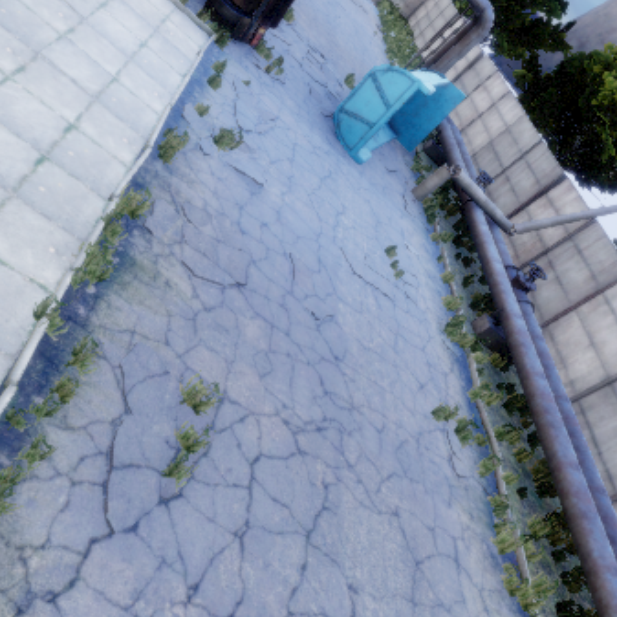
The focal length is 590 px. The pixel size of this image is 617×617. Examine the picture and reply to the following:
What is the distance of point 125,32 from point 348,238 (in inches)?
248

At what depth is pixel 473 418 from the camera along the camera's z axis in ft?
41.9

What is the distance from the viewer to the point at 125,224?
8.00 metres

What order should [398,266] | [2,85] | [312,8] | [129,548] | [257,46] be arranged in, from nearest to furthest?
[129,548], [2,85], [398,266], [257,46], [312,8]

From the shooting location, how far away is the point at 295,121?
15.1 metres

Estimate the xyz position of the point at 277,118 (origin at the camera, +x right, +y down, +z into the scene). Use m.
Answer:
(-0.77, -4.79, 14.27)

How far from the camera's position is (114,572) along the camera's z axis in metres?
5.40

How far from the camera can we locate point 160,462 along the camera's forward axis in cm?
636

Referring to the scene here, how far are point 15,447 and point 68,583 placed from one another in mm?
1239

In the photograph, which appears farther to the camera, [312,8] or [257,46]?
[312,8]

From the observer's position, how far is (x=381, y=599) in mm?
7718

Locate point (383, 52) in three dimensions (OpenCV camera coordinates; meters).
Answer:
(4.09, -14.03, 30.88)

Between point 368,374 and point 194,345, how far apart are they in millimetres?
3905

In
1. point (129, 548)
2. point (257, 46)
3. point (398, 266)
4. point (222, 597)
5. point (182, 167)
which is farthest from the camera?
point (257, 46)

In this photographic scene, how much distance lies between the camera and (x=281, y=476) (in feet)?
24.9

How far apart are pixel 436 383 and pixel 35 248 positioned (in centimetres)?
848

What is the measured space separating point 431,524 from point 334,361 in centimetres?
292

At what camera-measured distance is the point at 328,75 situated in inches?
782

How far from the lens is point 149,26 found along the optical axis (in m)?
11.9

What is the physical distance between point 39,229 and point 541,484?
11.3 m

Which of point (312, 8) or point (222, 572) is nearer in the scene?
point (222, 572)

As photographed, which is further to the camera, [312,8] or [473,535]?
[312,8]

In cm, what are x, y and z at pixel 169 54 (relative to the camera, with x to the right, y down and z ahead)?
(-292, -537, 1188)
